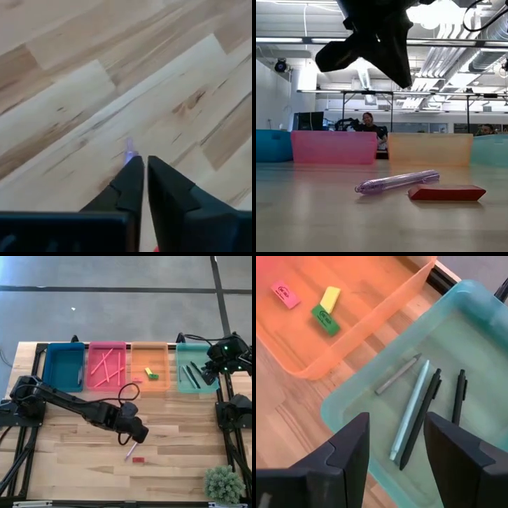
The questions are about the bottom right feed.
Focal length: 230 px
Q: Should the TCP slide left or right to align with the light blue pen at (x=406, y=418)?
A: right
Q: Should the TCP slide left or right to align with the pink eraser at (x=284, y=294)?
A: left
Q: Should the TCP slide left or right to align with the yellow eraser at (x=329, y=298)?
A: left
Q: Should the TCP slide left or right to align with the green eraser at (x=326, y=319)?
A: left
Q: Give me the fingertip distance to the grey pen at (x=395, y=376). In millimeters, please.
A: 217 millimeters
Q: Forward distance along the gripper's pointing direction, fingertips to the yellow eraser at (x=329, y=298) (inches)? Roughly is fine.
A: 11 inches
